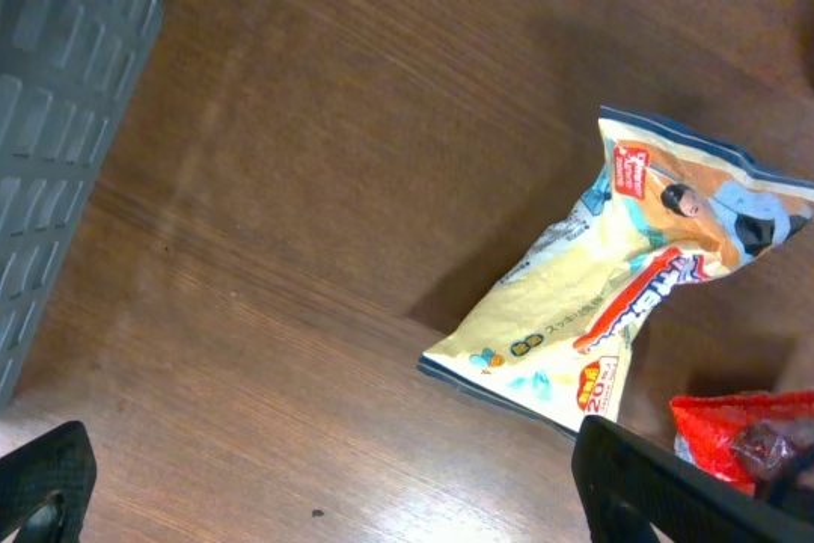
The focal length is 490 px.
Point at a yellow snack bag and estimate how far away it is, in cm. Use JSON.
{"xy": [686, 210], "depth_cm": 23.4}
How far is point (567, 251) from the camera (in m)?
0.299
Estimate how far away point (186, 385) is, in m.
0.324
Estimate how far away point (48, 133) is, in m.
0.204
